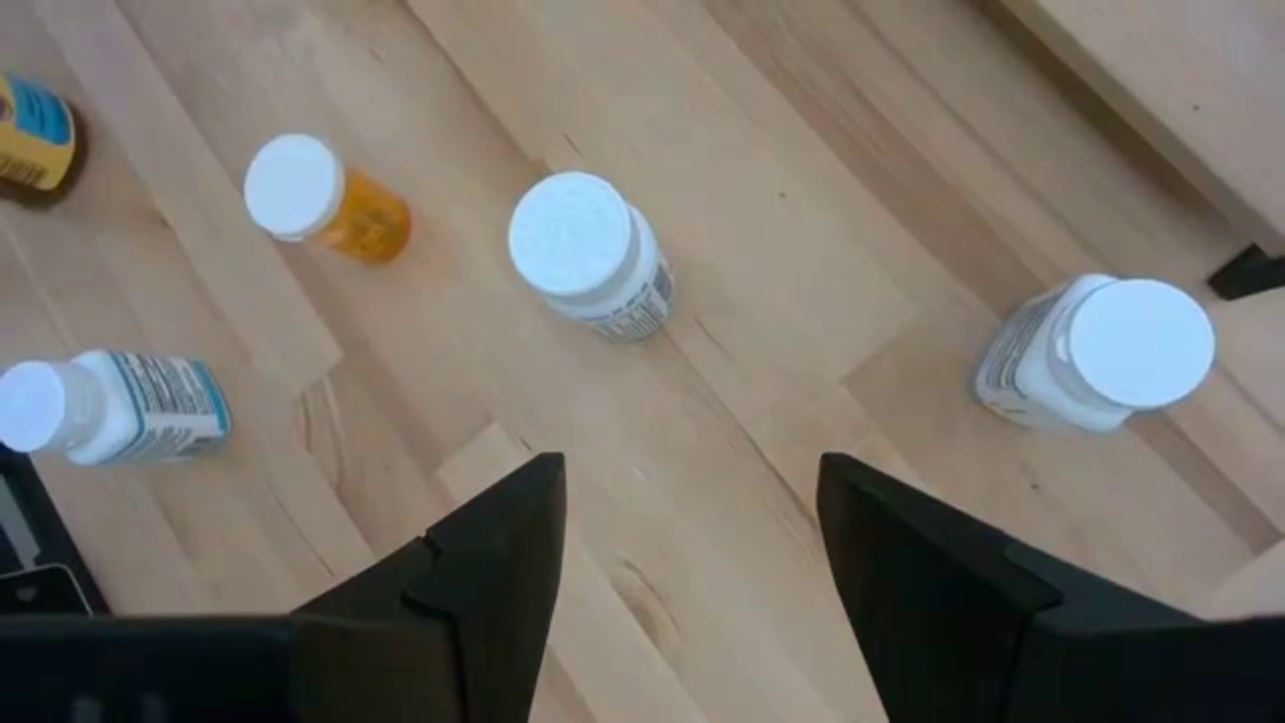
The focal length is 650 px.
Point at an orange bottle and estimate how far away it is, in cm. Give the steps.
Pixel: (314, 201)
Endpoints: (256, 159), (392, 258)
Apparent span = sqrt((392 - 256)**2 + (258 - 159)**2) = 168 px
True span ~ 7.4 cm
Distance from the camera = focal length * true span / apparent span = 650 * 7.4 / 168 = 28.6 cm
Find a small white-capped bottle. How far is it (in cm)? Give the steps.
Pixel: (109, 408)
Endpoints: (115, 352), (115, 460)
Apparent span = 460 - 352 = 108 px
True span ~ 5.1 cm
Distance from the camera = focal length * true span / apparent span = 650 * 5.1 / 108 = 30.7 cm
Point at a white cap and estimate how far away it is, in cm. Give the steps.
Pixel: (296, 167)
Endpoints: (264, 227), (323, 145)
Apparent span = sqrt((323 - 264)**2 + (227 - 145)**2) = 101 px
True span ~ 4.3 cm
Distance from the camera = focal length * true span / apparent span = 650 * 4.3 / 101 = 27.7 cm
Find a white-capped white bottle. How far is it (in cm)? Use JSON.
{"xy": [587, 254], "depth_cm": 21.9}
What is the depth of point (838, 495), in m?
0.097
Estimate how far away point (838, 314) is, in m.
0.293
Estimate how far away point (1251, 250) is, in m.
0.257
